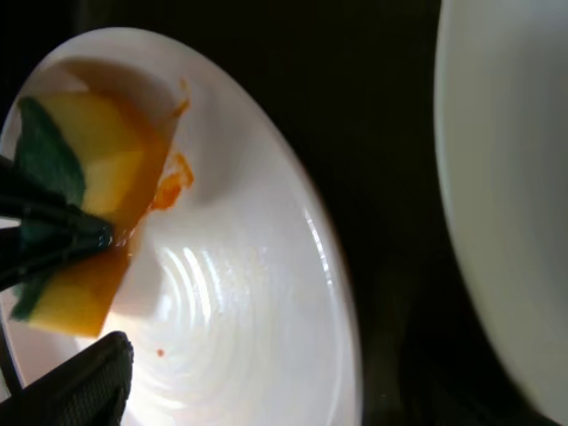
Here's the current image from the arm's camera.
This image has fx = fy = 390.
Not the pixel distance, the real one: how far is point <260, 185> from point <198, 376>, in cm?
7.8 centimetres
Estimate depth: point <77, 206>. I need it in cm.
12.9 centimetres
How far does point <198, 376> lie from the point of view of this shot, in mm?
139 millimetres
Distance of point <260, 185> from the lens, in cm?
11.0 centimetres
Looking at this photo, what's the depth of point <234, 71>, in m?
0.115 metres
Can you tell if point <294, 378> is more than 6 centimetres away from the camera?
yes
